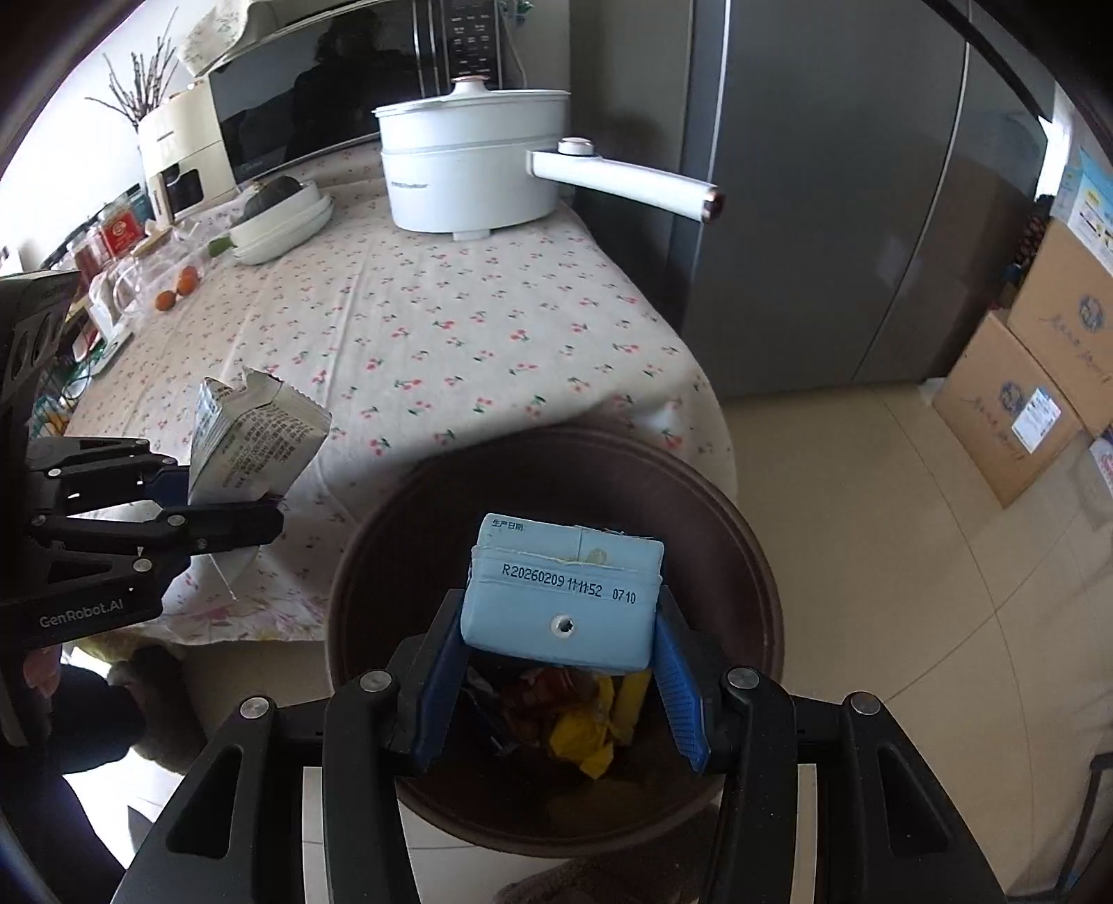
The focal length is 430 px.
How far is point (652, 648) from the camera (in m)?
0.10
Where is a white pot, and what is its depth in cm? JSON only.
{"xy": [473, 166], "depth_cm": 34.6}
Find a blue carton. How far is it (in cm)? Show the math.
Location: (563, 599)
Opposite edges: (468, 579), (656, 610)
Size in pixels = √((656 − 468)² + (610 − 579)²) = 191 px
True size ≈ 4.8 cm
Depth = focal length × true size ÷ size in pixels = 430 × 4.8 ÷ 191 = 10.8 cm
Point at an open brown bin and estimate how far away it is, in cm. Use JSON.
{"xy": [751, 557], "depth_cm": 23.1}
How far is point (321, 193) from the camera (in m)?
0.45
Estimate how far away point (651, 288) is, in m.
0.55
